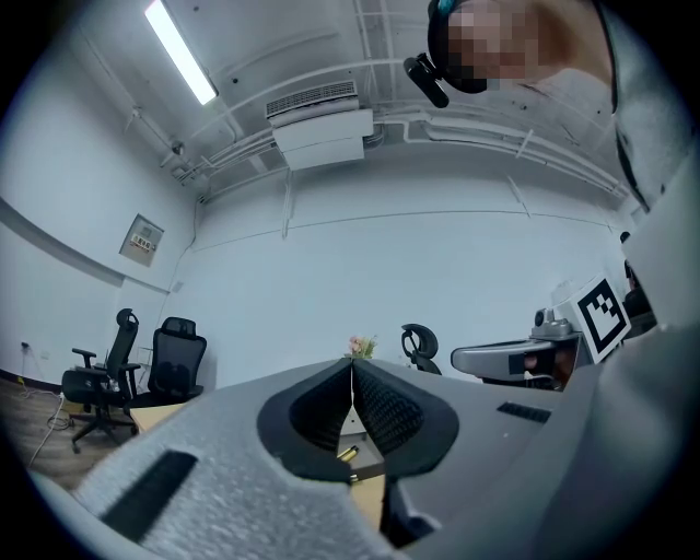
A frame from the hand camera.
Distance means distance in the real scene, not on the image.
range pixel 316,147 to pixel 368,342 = 1.84 metres.
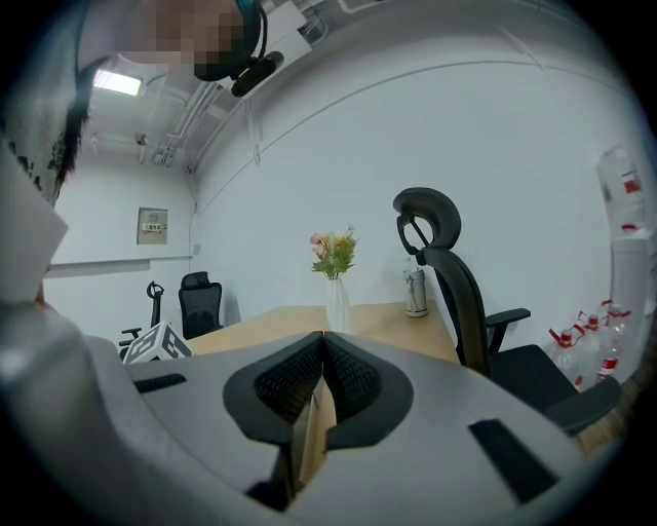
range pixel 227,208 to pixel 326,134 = 1.32 metres.
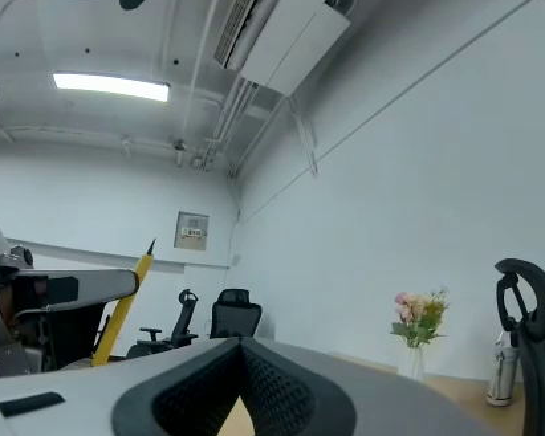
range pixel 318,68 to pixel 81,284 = 2.35 metres.
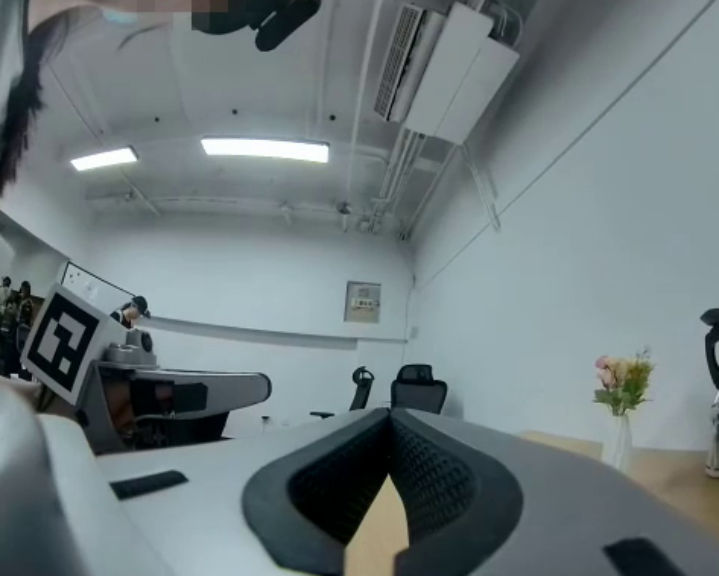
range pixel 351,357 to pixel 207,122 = 3.27 metres.
